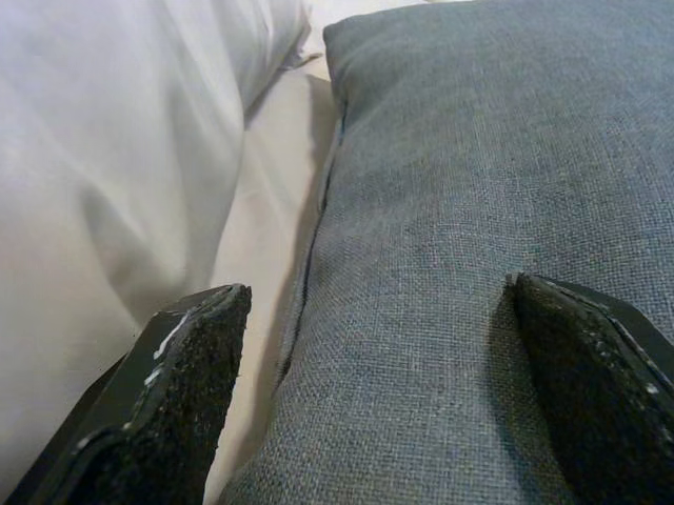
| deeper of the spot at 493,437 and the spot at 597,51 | the spot at 597,51 |
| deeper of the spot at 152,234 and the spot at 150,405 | the spot at 152,234 |
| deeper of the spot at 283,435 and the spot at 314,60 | the spot at 314,60 |
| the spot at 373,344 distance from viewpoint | 10.2 cm |
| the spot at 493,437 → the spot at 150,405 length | 6.4 cm |
